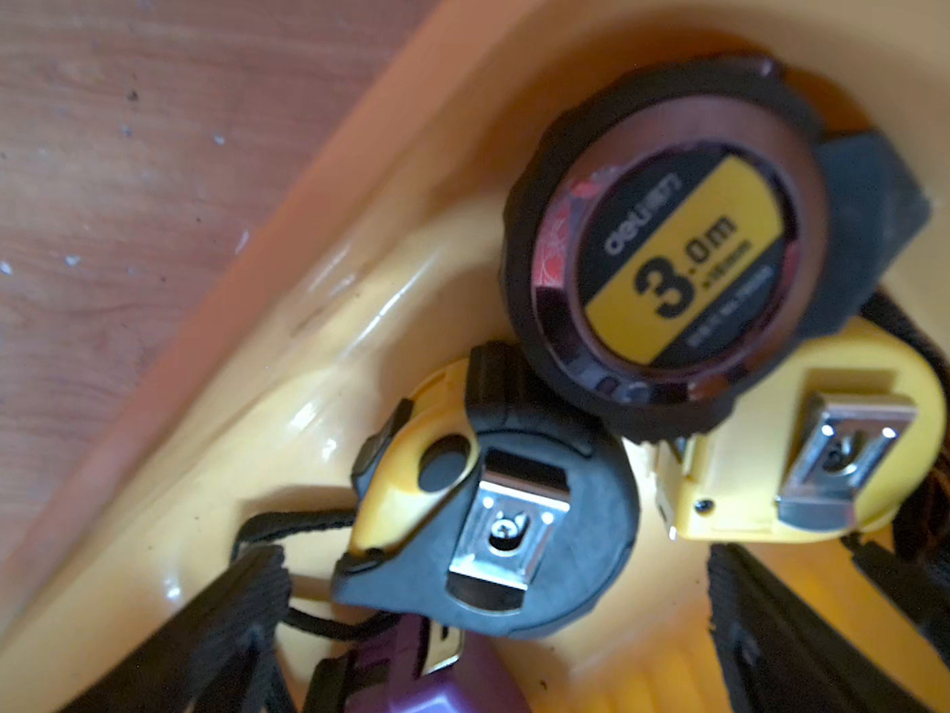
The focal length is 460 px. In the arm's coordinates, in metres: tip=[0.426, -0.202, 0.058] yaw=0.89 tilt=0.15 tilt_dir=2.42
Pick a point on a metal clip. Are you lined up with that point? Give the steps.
Metal clip: at (486, 512)
Where the gripper would land: (485, 563)
Error right in the image ≈ 0.000 m
Error up in the image ≈ 0.013 m
Image right, in the arm's axes = (cos(yaw), sin(yaw)) = (cos(0.89), sin(0.89)) = (0.629, 0.777)
Image up, in the arm's axes = (-sin(yaw), cos(yaw)) = (-0.777, 0.629)
Move = error right * image right + error up * image up = 0.000 * (0.629, 0.777) + 0.013 * (-0.777, 0.629) = (-0.010, 0.008) m
Goal = tip + move = (0.426, -0.202) + (-0.010, 0.008) = (0.416, -0.194) m
Distance to move = sqrt((-0.010)^2 + 0.008^2) = 0.013 m
Lined up (within 0.02 m)? 0.013 < 0.02, so yes
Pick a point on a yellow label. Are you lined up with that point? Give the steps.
Yellow label: at (676, 251)
Where the gripper would land: (485, 563)
Error right in the image ≈ 0.031 m
Error up in the image ≈ 0.064 m
Image right, in the arm's axes = (cos(yaw), sin(yaw)) = (cos(0.89), sin(0.89)) = (0.629, 0.777)
Image up, in the arm's axes = (-sin(yaw), cos(yaw)) = (-0.777, 0.629)
Move = error right * image right + error up * image up = 0.031 * (0.629, 0.777) + 0.064 * (-0.777, 0.629) = (-0.030, 0.064) m
Goal = tip + move = (0.426, -0.202) + (-0.030, 0.064) = (0.396, -0.138) m
Distance to move = sqrt((-0.030)^2 + 0.064^2) = 0.071 m
Lined up (within 0.02 m)? 0.071 >= 0.02, so no
